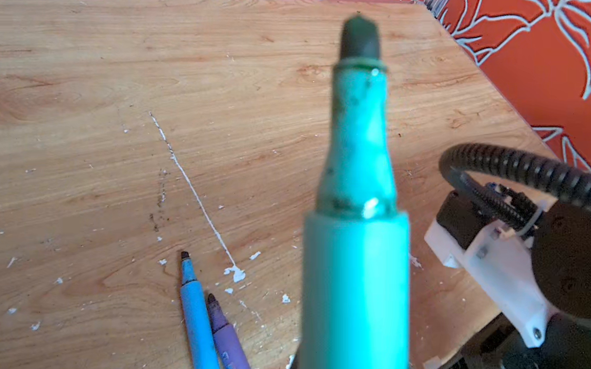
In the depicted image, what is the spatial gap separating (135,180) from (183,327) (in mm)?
125

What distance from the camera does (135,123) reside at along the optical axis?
355 millimetres

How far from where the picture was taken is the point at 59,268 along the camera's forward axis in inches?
11.00

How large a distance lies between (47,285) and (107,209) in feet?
0.20

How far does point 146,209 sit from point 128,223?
0.055ft

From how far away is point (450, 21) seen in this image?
0.73 meters

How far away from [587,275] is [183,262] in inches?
10.20

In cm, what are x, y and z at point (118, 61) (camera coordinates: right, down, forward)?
(-18.2, -12.2, 38.8)

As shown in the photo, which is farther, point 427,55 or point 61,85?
point 427,55

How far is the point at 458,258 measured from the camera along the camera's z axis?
0.754ft

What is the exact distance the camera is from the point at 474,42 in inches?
27.25

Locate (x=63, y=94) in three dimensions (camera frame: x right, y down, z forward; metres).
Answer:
(-0.210, -0.079, 0.351)

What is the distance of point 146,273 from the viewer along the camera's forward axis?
0.29 m

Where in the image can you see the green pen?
(355,283)

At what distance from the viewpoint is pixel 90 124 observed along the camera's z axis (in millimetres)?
342

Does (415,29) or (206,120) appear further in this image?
(415,29)

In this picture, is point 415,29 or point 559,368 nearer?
point 559,368

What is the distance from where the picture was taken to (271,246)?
329 millimetres
